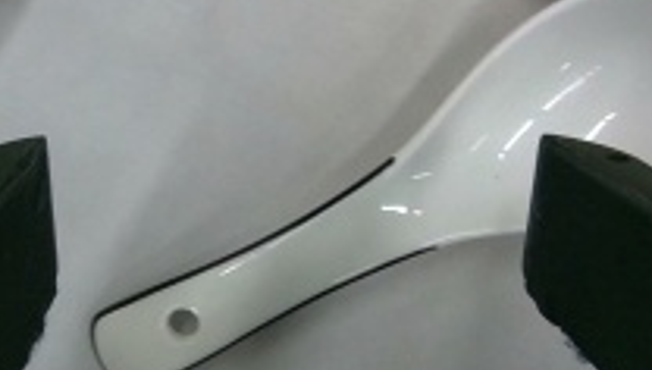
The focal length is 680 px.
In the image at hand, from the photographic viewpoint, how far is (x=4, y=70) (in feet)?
0.44

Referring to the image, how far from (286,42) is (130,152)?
40 mm

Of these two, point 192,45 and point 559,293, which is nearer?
point 559,293

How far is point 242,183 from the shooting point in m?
0.14

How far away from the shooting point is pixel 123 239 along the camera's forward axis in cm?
13.7

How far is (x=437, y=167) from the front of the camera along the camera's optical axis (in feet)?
0.45

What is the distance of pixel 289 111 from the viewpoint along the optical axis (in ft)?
0.47

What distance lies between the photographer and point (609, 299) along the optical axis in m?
0.09

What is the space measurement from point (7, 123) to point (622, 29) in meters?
0.12

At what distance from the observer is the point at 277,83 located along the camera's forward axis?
0.14 meters

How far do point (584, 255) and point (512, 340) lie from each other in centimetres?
6.1

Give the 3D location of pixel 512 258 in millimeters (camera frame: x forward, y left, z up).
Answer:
(148, -38, -15)

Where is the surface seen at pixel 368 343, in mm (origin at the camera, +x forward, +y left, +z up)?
(143, -8, -32)

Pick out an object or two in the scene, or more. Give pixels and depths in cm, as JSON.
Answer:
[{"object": "white ceramic soup spoon", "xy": [515, 161], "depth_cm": 13.9}]

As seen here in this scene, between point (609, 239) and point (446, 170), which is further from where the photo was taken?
point (446, 170)

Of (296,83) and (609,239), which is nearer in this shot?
(609,239)

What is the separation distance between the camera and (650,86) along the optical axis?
13.6cm
